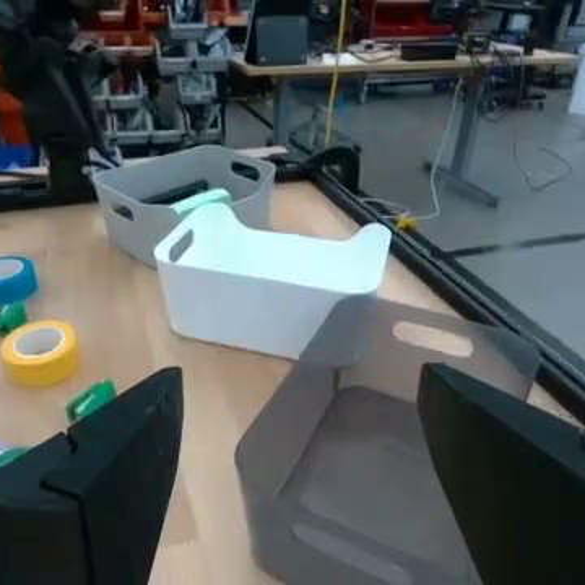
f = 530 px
Align with the grey bin @ (350, 398): left or right? Easy: right.
How far must the end effector move forward until its tips are level with the grey bin @ (350, 398)? About 0.266 m along the axis.
How far sideways must you move the gripper to be aligned with the yellow tape roll @ (39, 346)? Should be 0.196 m left.
Camera distance of the yellow tape roll @ (39, 346)? About 0.461 m from the camera.
To point directly at the grey bin @ (350, 398), which way does the arm need to shift in the wrist camera view, upward or downward? It has to go down to point at the grey bin @ (350, 398).
